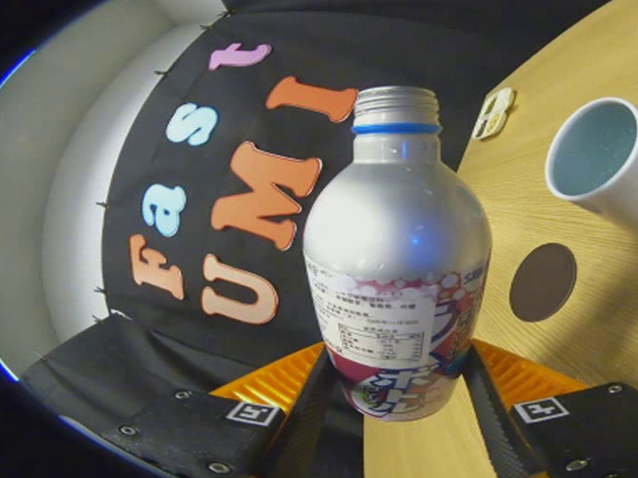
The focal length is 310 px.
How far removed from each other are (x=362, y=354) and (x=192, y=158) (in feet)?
2.630

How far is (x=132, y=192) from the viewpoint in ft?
2.652

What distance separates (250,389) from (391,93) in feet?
0.404

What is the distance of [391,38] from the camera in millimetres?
603

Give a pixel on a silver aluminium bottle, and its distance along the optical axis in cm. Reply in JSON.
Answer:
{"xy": [396, 244], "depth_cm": 7.9}

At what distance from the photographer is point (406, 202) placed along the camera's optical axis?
0.081 metres

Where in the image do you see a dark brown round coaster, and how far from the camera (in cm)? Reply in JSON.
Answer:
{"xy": [542, 281], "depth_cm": 18.4}

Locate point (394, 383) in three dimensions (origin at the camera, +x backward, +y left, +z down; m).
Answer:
(-0.103, -0.026, 0.063)

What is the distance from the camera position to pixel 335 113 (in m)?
0.679

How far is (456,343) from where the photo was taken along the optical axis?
0.096 metres

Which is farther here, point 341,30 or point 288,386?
point 341,30

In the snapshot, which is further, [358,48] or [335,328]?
[358,48]

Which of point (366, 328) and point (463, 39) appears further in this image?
point (463, 39)

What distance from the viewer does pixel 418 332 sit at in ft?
0.290

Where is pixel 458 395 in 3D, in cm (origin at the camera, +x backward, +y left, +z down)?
(-24.4, -12.8, 18.0)

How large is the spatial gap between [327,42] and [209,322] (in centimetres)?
94.5

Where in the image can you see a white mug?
(630,169)

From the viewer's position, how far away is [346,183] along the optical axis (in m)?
0.092

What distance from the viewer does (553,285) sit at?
0.169 metres

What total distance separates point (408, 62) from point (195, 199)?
26.42 inches
